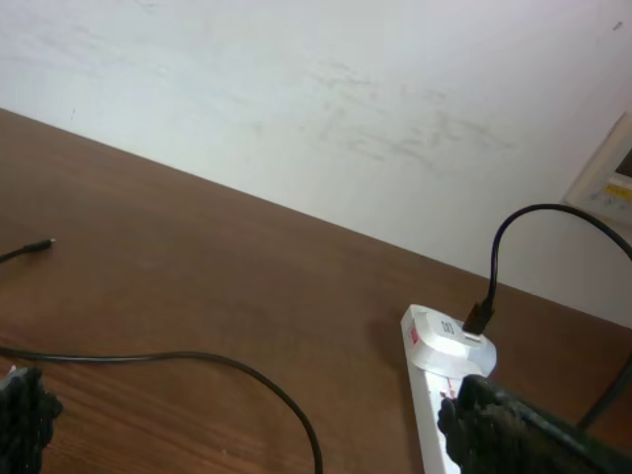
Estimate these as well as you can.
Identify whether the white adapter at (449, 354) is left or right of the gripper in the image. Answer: right
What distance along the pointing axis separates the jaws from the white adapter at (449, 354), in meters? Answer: 0.204
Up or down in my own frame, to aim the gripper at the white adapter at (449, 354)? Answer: down
